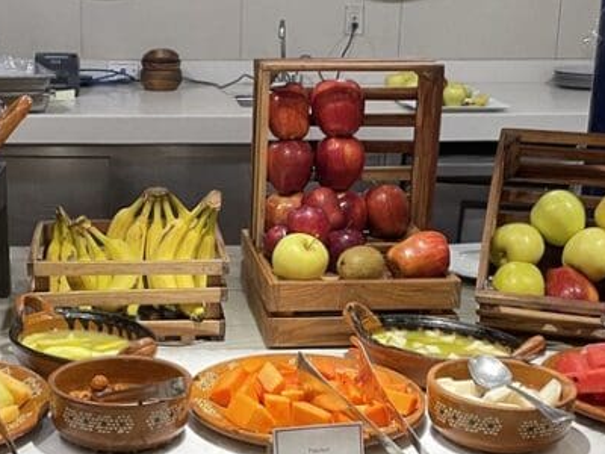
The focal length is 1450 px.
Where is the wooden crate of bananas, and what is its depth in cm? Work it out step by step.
Pixel: (139, 264)
Edge pixels: (29, 253), (226, 273)
Apparent size = sqrt((226 - 29)^2 + (273 - 253)^2) = 198 px
Actual size: about 27.6 cm
Depth = focal length * actual size / apparent size = 1450 * 27.6 / 198 = 202.1 cm
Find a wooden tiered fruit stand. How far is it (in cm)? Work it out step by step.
Pixel: (410, 170)
Edge pixels: (309, 345), (389, 64)
Apparent size = sqrt((389 - 309)^2 + (345 - 64)^2) = 292 px
Actual size: about 40.7 cm
Depth = focal length * actual size / apparent size = 1450 * 40.7 / 292 = 202.1 cm
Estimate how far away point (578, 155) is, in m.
2.104
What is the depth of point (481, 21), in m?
4.568
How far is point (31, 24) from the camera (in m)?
4.479
